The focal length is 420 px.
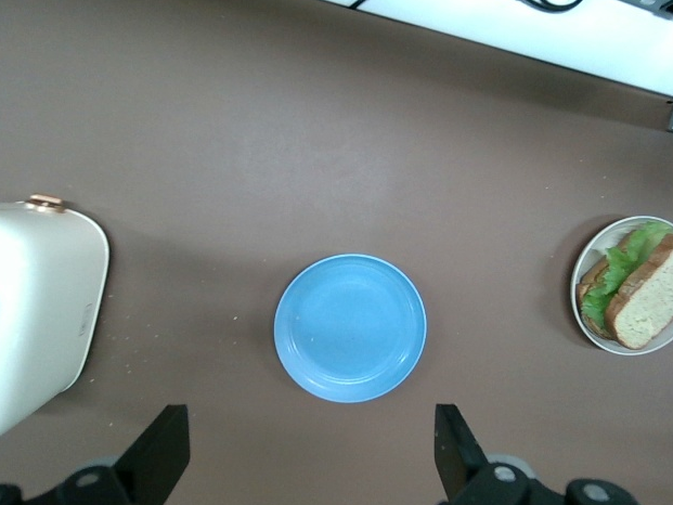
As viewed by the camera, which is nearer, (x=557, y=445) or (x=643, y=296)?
(x=643, y=296)

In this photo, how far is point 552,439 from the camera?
0.617m

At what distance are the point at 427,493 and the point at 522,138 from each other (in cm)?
52.2

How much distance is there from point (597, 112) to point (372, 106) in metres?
0.316

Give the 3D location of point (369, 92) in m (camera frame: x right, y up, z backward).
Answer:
(0.042, 0.205, -0.538)

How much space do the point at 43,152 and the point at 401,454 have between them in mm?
610

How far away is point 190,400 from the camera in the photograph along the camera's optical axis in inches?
21.78

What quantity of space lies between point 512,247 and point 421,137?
199 mm

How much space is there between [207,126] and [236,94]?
0.175 feet

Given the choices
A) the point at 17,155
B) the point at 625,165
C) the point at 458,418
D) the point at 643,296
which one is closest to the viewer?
the point at 458,418

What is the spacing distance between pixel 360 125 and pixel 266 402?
1.273ft

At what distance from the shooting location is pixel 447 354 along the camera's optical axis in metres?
0.586

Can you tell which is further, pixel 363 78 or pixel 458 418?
pixel 363 78

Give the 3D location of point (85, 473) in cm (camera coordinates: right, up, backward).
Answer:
(-6.3, -5.5, -10.4)

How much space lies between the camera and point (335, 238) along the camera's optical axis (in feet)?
1.812

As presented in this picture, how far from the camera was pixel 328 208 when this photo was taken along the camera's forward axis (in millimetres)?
547

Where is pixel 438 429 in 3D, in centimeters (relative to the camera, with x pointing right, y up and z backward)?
(3.5, -6.1, -14.2)

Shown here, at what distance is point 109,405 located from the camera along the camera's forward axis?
0.542 meters

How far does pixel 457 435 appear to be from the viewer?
0.406 feet

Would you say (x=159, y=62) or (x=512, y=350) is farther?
(x=512, y=350)

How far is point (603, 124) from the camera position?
57.6cm

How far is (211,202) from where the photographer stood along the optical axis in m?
0.530

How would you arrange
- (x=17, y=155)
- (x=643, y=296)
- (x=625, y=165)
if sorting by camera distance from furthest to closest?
1. (x=625, y=165)
2. (x=643, y=296)
3. (x=17, y=155)
